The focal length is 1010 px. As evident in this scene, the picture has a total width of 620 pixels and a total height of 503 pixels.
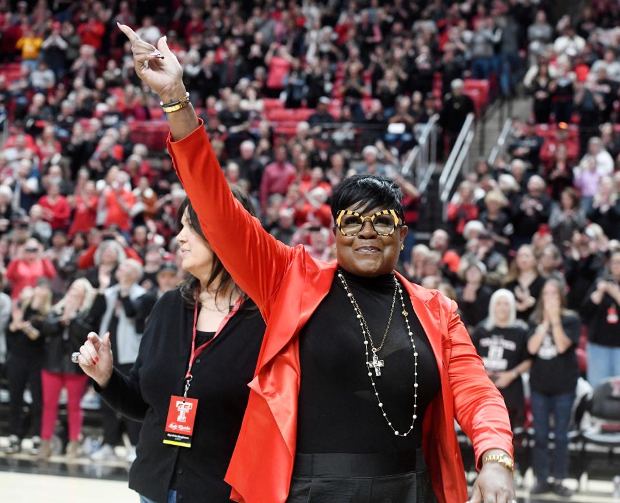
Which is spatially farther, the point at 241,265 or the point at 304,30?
the point at 304,30

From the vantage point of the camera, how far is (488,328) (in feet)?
26.0

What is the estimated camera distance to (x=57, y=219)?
1233 centimetres

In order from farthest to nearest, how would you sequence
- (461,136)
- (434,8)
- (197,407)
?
(434,8) → (461,136) → (197,407)

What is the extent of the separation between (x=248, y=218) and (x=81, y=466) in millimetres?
6284

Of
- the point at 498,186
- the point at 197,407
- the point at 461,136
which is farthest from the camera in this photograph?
the point at 461,136

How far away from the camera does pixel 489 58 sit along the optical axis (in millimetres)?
15273

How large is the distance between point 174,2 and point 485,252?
1170cm

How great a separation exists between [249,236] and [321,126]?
11195mm

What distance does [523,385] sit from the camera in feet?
26.1

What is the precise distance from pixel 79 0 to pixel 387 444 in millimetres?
18757

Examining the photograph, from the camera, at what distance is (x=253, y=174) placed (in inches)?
502

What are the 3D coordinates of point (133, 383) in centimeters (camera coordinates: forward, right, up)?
(337, -59, -44)

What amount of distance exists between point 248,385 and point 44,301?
6533 mm

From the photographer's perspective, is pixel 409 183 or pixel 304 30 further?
pixel 304 30

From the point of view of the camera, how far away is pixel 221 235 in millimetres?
2537

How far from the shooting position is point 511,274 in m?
8.89

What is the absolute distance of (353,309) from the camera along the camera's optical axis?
275 cm

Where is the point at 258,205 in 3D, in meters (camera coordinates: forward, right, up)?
(12.42, -0.63, 0.56)

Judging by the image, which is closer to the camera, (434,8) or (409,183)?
(409,183)

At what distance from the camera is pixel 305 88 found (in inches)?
614

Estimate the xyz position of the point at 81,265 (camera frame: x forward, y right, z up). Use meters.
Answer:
(10.77, -2.42, -0.14)

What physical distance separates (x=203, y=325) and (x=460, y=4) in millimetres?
14291
